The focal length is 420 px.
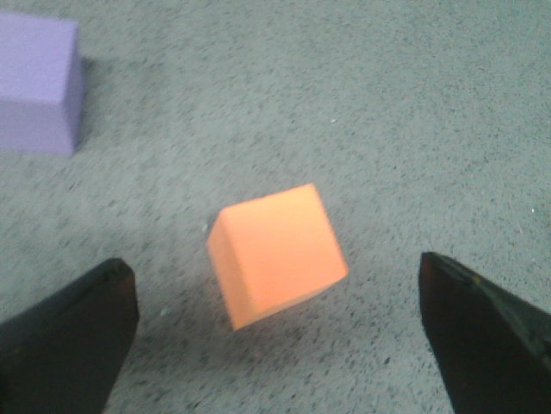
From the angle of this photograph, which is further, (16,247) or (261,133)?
(261,133)

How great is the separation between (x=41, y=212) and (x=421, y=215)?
0.912 feet

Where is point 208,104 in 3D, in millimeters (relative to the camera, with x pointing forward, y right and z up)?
(337, -54, 66)

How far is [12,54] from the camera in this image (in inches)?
9.52

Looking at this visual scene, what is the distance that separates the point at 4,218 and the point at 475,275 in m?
0.270

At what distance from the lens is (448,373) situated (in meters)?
0.096

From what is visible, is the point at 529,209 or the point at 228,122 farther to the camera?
the point at 529,209

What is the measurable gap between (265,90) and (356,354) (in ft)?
0.714

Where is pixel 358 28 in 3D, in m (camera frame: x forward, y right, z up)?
(0.425, 0.082, 0.160)

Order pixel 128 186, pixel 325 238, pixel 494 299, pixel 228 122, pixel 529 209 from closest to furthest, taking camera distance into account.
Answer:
pixel 494 299
pixel 325 238
pixel 128 186
pixel 228 122
pixel 529 209

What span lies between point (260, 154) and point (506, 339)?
26.7 centimetres

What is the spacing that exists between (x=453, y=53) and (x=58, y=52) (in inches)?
14.79

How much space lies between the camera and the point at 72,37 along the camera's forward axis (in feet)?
0.848

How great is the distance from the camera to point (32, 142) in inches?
10.68

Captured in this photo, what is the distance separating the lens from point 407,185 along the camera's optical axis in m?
0.356

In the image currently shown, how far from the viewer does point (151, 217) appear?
0.286m

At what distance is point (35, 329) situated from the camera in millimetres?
70

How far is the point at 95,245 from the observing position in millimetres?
268

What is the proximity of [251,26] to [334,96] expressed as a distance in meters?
0.099

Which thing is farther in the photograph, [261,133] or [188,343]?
[261,133]

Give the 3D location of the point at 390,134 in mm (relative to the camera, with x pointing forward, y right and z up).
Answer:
(375, 101, 47)

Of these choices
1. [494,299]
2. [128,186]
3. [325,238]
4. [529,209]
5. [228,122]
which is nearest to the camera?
[494,299]

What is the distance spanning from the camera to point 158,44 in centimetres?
34.9
